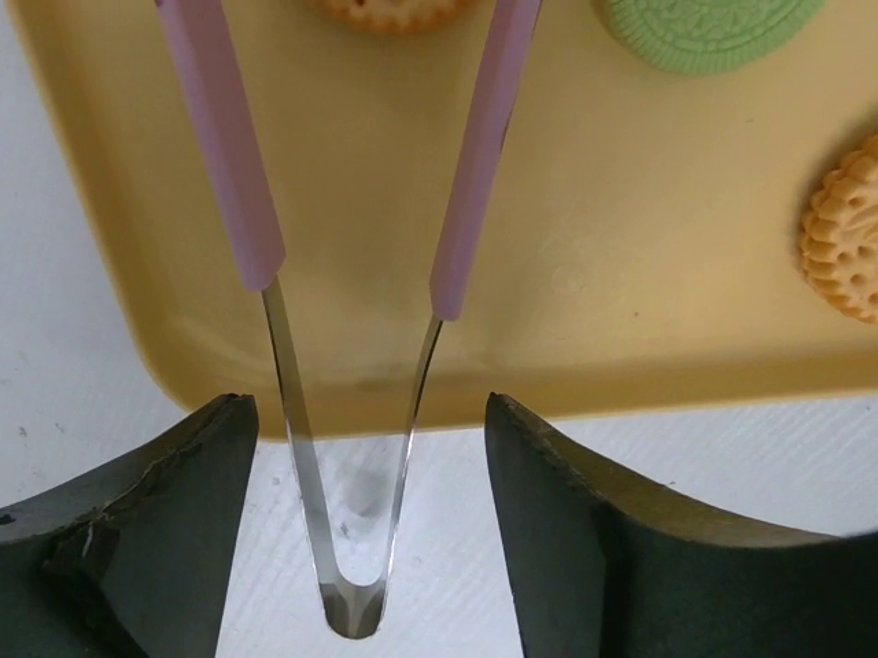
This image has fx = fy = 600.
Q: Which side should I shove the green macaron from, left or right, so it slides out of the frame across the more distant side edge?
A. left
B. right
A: B
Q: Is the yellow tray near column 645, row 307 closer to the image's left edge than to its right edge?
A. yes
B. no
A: B
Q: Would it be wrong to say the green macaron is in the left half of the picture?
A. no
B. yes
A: B
